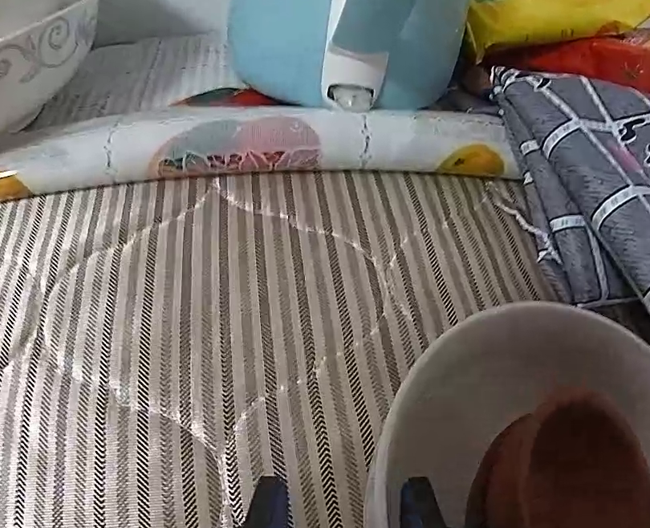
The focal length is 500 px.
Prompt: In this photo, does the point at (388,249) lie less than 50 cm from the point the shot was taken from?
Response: yes

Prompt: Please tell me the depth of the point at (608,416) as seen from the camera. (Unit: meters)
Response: The point at (608,416) sits about 0.110 m away.

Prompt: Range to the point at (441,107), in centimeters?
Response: 30.4 cm.

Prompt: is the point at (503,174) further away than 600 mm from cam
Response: no

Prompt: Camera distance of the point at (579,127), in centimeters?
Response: The camera is 21.1 cm from the point at (579,127).

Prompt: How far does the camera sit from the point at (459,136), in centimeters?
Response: The point at (459,136) sits about 24.8 cm away.

